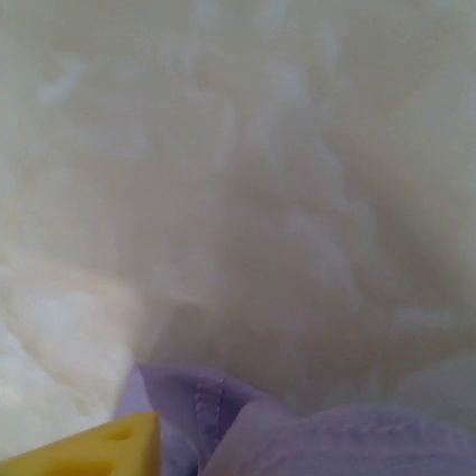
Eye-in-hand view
<question>What's the along-axis gap between the gripper tips and the purple cloth @ column 437, row 467, in cm? Answer in JSON.</question>
<answer>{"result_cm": 0.8}</answer>
<question>Would the gripper have to move left or right to meet the purple cloth @ column 437, row 467? Answer in JSON.</question>
<answer>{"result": "right"}</answer>
<question>State the up/down offset of the purple cloth @ column 437, row 467 from the gripper's pointing line in the end effector's frame. Report lengths in cm. Answer in JSON. Use signs: + is down.</question>
<answer>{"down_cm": 1.9}</answer>
